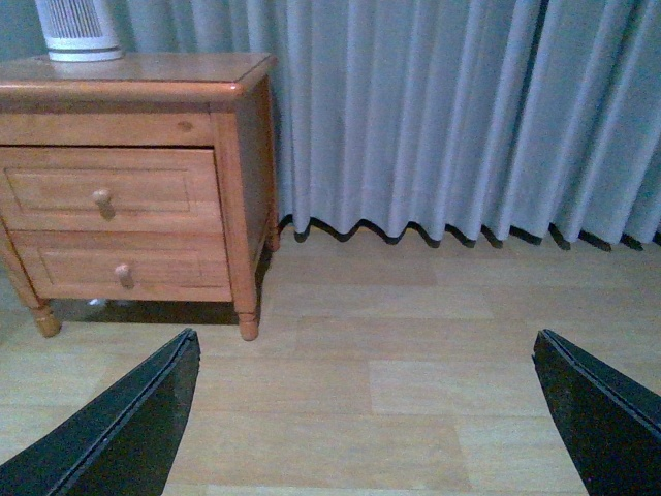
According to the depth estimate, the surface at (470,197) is 1.11 meters from the camera.
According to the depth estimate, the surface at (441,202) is 1.09 meters from the camera.
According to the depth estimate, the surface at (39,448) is 0.06 meters from the camera.
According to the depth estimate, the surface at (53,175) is 0.67 meters from the camera.
